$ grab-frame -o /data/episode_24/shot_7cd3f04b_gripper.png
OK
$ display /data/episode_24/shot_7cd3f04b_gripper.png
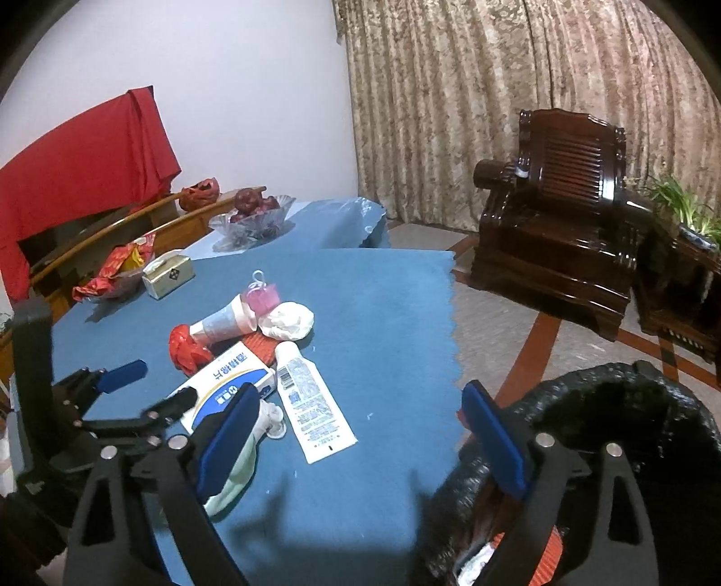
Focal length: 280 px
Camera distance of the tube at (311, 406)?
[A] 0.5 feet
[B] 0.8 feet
[B]
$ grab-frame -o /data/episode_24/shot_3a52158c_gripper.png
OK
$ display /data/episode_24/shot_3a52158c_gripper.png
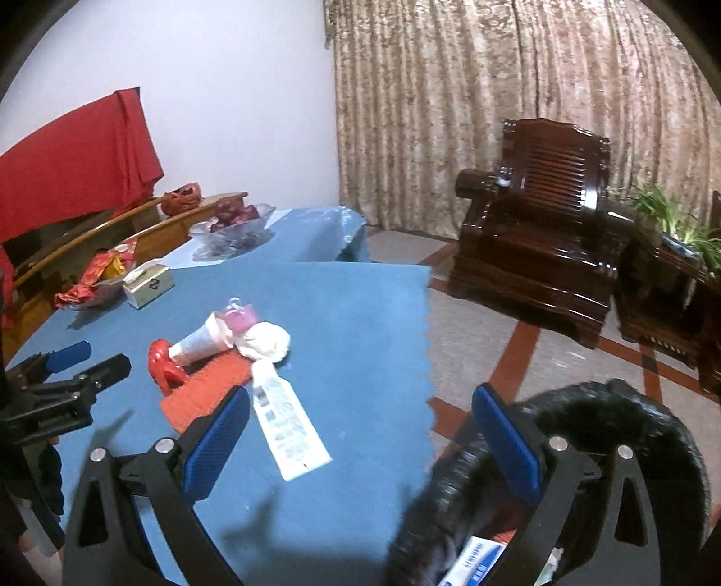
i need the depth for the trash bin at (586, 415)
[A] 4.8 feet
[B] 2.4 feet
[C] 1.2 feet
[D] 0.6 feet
[D]
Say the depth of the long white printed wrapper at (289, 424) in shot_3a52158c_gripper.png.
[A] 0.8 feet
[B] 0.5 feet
[A]
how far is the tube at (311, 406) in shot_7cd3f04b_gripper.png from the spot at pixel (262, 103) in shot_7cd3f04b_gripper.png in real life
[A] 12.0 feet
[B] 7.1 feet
[B]
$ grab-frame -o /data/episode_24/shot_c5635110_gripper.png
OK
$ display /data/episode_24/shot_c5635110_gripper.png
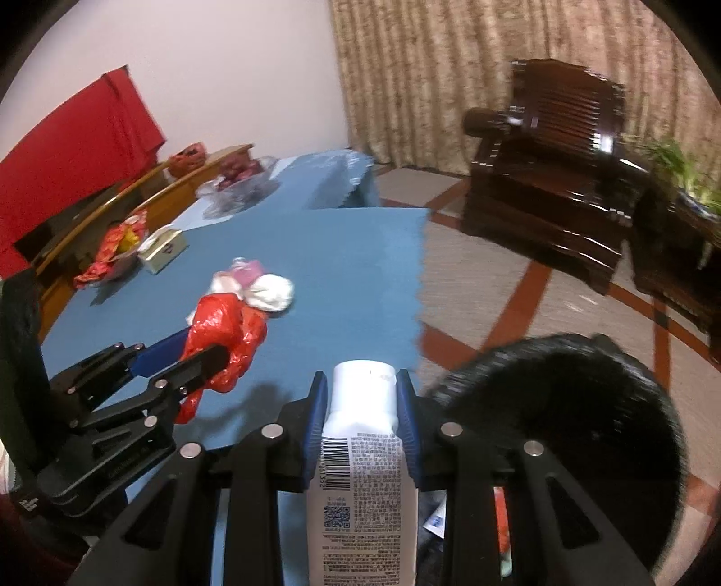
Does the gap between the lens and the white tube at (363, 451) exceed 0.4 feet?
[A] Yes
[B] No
[B]
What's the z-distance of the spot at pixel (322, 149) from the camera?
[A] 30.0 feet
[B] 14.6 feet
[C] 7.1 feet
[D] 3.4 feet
[C]
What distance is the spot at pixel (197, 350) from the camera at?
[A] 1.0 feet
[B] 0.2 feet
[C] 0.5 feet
[C]
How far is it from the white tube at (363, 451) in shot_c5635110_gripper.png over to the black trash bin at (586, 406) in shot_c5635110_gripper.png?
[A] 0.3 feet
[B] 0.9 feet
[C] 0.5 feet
[B]
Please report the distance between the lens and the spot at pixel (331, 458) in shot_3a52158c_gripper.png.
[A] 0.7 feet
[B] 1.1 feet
[A]
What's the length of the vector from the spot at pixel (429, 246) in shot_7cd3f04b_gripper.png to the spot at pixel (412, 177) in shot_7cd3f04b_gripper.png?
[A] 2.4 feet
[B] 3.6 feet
[A]
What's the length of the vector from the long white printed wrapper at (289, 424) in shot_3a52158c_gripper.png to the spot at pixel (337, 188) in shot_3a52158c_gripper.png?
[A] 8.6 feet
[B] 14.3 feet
[A]
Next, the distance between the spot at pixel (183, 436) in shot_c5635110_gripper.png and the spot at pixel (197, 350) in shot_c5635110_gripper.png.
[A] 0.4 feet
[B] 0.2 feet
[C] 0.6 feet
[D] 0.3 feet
[C]
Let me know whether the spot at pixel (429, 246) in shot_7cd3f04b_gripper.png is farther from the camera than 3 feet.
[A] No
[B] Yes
[B]
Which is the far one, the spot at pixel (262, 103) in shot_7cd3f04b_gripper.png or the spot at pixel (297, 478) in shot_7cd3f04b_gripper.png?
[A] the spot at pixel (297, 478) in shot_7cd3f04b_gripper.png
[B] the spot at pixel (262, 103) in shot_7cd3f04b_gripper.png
[B]
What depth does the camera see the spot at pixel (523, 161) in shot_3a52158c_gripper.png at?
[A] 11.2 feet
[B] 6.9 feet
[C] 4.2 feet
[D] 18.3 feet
[C]
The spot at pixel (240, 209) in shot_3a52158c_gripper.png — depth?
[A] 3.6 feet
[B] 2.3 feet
[B]
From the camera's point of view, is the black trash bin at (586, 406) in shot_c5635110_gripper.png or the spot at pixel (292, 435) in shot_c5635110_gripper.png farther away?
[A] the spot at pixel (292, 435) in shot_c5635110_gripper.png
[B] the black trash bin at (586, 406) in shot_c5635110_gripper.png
[B]
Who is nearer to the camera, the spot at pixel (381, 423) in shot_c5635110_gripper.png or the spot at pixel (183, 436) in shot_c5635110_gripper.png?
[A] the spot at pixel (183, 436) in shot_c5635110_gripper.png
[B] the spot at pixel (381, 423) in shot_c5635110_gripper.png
[B]
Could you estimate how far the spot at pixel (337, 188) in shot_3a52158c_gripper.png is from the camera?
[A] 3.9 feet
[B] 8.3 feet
[B]
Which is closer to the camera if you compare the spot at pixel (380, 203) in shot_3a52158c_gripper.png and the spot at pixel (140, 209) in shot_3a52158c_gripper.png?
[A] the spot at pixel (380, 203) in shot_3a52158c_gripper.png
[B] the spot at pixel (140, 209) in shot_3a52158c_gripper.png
[B]
